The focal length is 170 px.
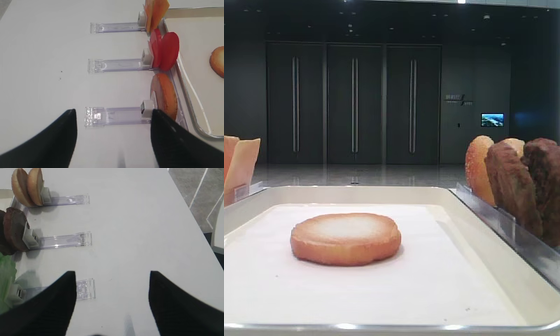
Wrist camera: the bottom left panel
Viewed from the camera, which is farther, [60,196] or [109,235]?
[60,196]

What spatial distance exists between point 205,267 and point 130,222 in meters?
0.19

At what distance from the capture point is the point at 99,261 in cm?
33.7

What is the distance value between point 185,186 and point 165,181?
54.65 inches

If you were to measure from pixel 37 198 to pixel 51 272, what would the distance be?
168 mm

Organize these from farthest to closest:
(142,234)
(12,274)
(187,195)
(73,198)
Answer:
(187,195) > (73,198) > (142,234) > (12,274)

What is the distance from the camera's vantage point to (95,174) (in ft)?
1.67

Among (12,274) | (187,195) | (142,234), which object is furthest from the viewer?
(187,195)

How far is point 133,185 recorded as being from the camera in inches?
19.28

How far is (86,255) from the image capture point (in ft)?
1.12

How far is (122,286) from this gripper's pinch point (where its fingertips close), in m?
0.19

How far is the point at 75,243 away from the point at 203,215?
1.49 meters

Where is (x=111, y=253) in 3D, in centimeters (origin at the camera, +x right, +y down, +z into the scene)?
(-0.3, 1.4, 34.9)

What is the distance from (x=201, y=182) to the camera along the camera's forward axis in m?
1.76

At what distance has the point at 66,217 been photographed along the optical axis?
40.4 cm

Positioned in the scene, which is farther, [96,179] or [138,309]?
[96,179]

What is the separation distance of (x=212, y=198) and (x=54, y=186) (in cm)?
163.3

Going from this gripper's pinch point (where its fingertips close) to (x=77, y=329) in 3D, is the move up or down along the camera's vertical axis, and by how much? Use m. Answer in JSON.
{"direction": "down", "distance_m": 0.095}

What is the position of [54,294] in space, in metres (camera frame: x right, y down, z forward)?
(-0.029, 0.024, 0.084)

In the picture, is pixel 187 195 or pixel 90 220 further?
pixel 187 195

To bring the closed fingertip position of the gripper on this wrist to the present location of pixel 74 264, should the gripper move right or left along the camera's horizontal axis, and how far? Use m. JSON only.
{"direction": "left", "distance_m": 0.074}

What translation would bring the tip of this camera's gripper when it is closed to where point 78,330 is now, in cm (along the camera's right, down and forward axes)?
(-5.3, 9.6, 14.8)

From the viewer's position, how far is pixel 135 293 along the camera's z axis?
30.3cm

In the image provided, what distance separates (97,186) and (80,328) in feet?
1.19

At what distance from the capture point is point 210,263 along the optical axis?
35.1 cm

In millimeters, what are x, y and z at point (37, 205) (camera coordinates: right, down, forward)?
(-171, -94, 389)

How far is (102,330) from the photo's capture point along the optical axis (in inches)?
10.62
